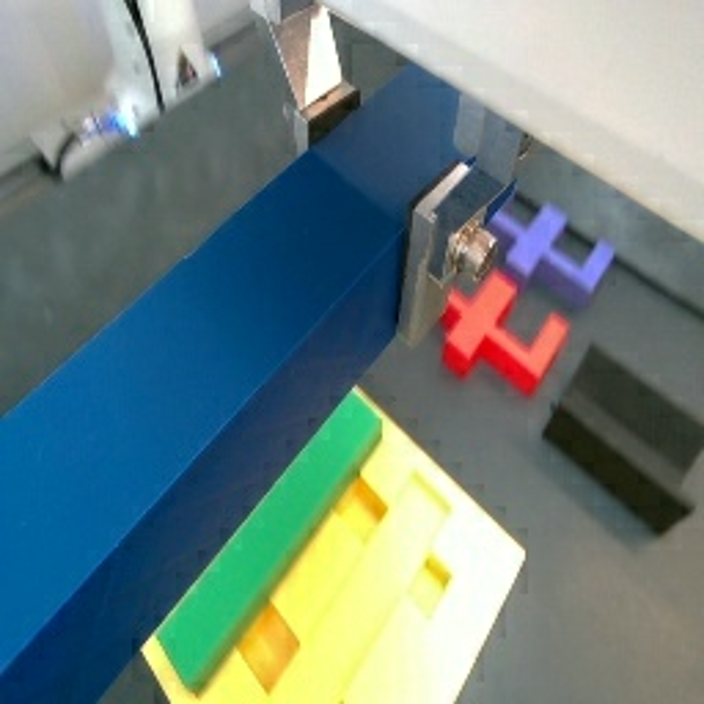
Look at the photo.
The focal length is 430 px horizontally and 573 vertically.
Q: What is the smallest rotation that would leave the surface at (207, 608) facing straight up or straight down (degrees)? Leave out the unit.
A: 3
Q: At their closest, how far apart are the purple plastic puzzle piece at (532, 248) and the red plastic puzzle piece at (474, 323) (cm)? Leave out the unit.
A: 1.7
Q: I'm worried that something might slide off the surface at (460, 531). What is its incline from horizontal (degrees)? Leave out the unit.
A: 1
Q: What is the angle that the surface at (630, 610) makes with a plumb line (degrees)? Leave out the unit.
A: 90
